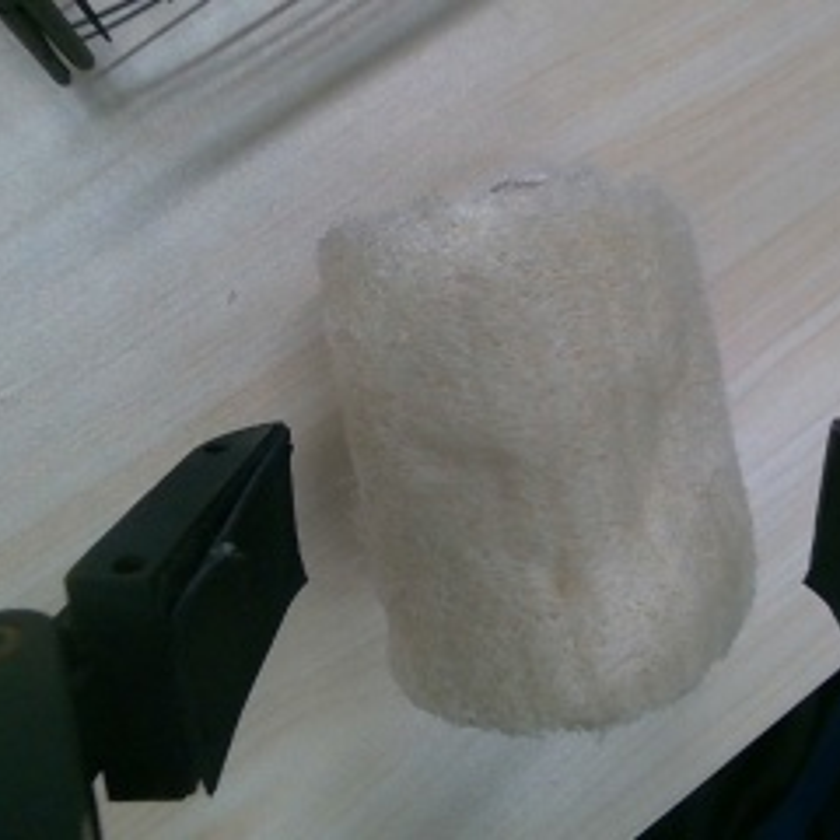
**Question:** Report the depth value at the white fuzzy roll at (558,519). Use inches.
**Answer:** around 4.1 inches

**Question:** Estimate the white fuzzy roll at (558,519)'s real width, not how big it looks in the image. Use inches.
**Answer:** around 2.2 inches

